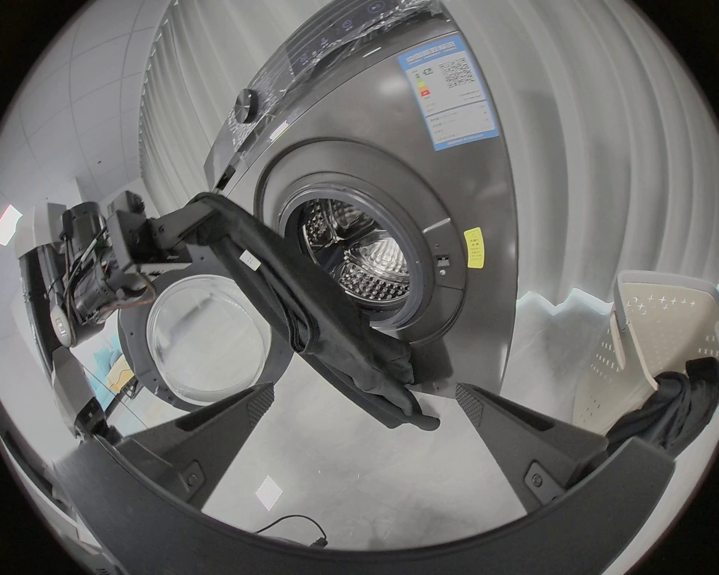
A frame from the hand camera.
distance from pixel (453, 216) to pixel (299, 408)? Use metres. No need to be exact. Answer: 0.81
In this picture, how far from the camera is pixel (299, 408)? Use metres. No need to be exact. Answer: 0.67
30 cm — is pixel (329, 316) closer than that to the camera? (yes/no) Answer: yes
